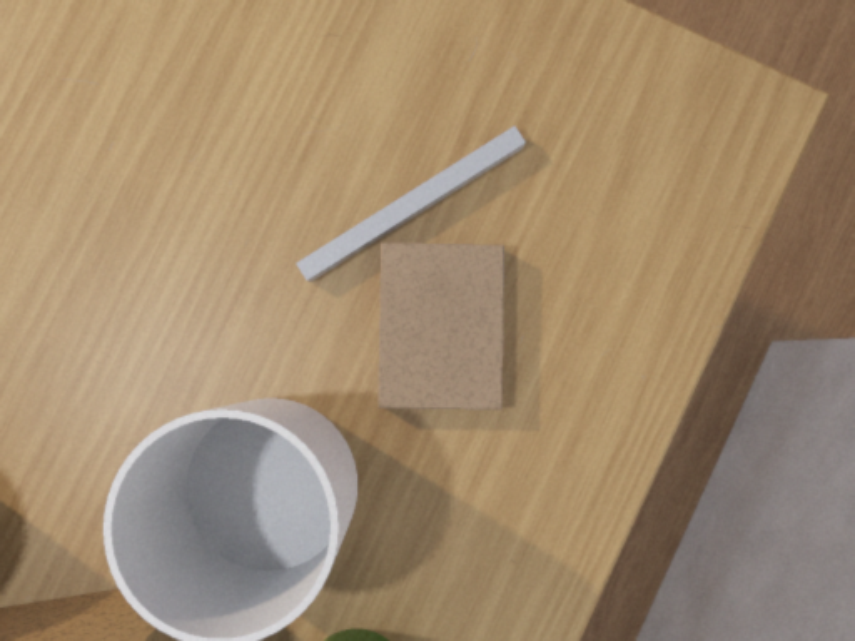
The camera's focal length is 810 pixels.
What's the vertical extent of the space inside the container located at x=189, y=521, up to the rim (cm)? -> 9
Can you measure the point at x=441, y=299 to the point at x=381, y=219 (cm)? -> 5
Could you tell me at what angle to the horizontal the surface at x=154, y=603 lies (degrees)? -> 89
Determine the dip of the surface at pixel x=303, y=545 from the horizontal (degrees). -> 0
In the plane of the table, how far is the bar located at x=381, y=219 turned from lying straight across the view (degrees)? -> 32
